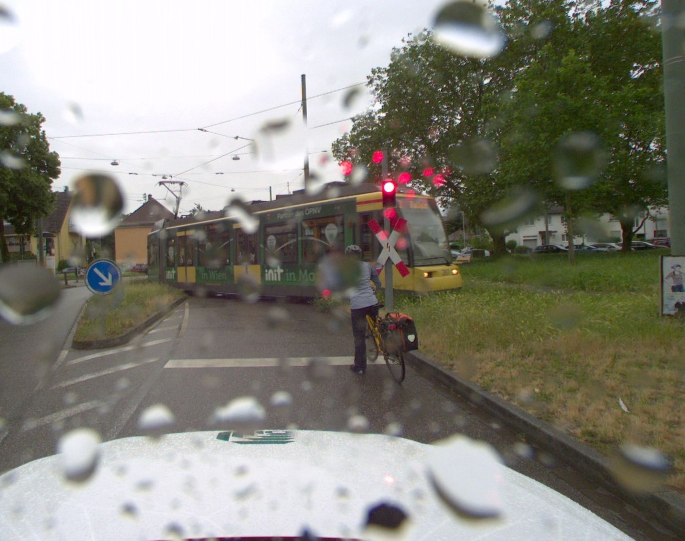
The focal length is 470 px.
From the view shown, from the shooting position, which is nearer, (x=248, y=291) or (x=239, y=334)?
(x=239, y=334)

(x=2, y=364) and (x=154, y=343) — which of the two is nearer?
(x=2, y=364)

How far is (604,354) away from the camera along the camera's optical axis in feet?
21.3

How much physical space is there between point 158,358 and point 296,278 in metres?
6.13

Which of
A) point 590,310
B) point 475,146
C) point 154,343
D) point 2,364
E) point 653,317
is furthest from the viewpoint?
point 475,146

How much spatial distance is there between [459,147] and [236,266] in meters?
25.6

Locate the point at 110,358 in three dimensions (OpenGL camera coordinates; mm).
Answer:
(-3495, -1310, -6480)

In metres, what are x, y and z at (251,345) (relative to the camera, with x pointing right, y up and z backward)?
(-1.62, -1.25, -7.80)

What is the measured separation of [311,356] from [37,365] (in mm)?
4863

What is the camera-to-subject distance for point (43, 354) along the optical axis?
7404mm

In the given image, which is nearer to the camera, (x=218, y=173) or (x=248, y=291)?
(x=248, y=291)

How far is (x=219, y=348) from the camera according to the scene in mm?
7537

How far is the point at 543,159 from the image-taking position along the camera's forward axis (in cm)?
2234

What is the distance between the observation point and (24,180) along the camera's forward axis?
24.5 m

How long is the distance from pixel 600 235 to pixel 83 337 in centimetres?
8699

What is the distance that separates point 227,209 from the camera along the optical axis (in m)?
16.8

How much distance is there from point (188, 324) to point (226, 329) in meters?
1.47

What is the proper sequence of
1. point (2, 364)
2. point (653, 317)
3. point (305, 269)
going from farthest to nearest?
1. point (305, 269)
2. point (653, 317)
3. point (2, 364)

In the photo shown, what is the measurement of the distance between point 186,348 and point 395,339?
3674 millimetres

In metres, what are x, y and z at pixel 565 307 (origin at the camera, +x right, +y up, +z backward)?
(3.53, -0.59, -8.70)

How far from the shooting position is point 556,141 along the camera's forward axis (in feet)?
69.0

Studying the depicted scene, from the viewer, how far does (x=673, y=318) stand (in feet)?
25.1

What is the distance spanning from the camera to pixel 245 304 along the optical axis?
14360 mm
